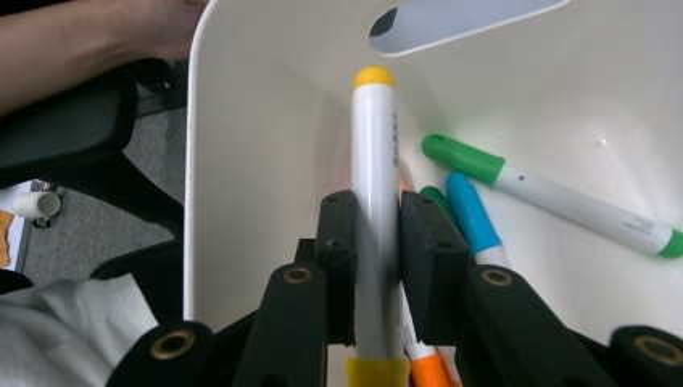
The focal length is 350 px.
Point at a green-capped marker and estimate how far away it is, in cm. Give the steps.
Location: (556, 197)
Endpoints: (547, 210), (557, 184)
Apparent size = √((557 − 547)² + (210 − 184)²) = 28 px
True size ≈ 1.4 cm
Depth = focal length × true size ÷ apparent size = 350 × 1.4 ÷ 28 = 17.5 cm
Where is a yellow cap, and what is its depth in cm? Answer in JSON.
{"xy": [374, 78], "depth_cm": 11.4}
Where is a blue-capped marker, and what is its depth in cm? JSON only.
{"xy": [474, 221], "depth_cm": 18.4}
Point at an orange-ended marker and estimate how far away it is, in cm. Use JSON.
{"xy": [432, 370], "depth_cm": 16.6}
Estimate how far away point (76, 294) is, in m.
0.372
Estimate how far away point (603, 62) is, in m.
0.163
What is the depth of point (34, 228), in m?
1.182
